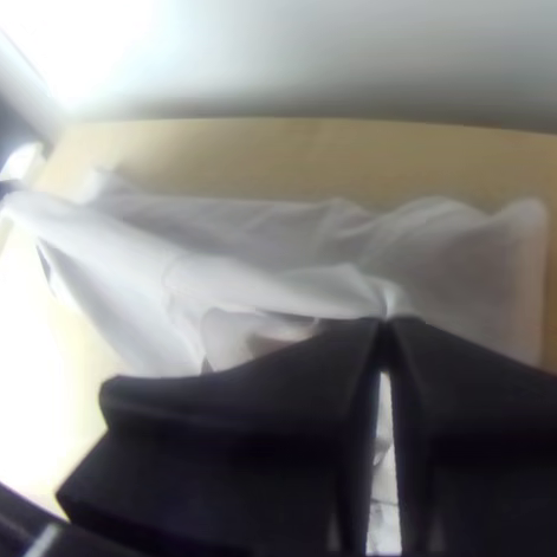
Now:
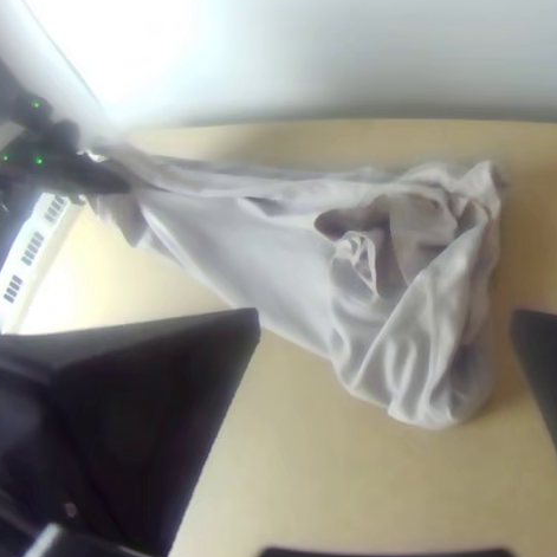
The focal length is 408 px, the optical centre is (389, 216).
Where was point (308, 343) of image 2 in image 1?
hidden
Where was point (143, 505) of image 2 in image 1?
on the gripper
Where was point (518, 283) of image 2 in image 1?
hidden
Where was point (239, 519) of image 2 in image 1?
out of view
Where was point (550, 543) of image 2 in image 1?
out of view
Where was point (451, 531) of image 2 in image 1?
out of view
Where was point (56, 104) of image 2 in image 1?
[9, 88]
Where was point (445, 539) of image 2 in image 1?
out of view
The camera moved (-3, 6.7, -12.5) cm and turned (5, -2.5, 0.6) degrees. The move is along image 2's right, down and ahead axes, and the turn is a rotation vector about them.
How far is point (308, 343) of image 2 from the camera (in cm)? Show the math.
Match in image 1: hidden, so can't triangulate
Estimated depth: about 37.2 cm
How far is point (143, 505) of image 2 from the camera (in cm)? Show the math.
Match in image 1: it moves with the camera, so can't triangulate
Estimated depth: about 5.1 cm
